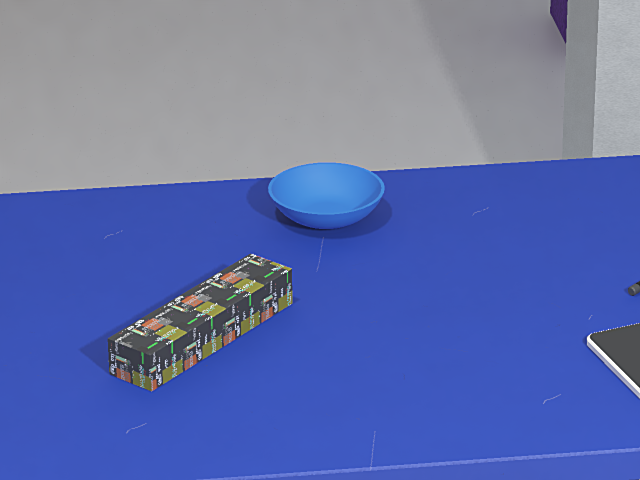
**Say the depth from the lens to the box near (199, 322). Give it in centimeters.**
about 228cm

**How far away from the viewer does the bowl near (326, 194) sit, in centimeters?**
about 255cm

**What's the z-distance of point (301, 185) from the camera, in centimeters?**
about 255cm

